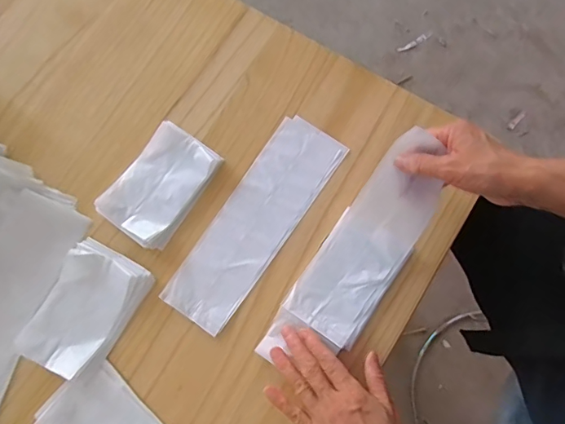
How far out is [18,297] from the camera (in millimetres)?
516

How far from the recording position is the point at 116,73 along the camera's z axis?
571 mm

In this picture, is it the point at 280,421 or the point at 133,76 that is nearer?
the point at 280,421

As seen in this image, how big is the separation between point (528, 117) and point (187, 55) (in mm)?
766

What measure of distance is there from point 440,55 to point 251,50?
63.2 centimetres

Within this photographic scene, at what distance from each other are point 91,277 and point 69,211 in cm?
8.2

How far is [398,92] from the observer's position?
54.0cm

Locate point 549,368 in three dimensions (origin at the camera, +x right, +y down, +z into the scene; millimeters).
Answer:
(278, 164, 474)

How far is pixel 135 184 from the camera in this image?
0.53 metres

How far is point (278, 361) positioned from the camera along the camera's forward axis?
469 mm

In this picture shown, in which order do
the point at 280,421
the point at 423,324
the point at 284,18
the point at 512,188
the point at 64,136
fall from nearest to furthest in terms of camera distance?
the point at 512,188 < the point at 280,421 < the point at 64,136 < the point at 423,324 < the point at 284,18

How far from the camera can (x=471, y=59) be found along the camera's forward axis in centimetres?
101.7

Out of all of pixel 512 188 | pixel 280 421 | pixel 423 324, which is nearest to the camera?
pixel 512 188

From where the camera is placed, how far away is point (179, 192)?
1.726ft

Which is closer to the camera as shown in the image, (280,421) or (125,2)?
(280,421)

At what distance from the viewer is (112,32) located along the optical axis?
58.0 cm

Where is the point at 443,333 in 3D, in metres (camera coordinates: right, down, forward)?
(0.327, 0.246, 0.935)

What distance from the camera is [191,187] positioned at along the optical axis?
20.73 inches

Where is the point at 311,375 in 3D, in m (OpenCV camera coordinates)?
(0.029, 0.158, 0.450)

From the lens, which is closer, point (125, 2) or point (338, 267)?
point (338, 267)

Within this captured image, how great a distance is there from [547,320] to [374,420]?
22.5cm

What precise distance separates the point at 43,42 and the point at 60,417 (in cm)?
42.9

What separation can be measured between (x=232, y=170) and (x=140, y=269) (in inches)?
5.77
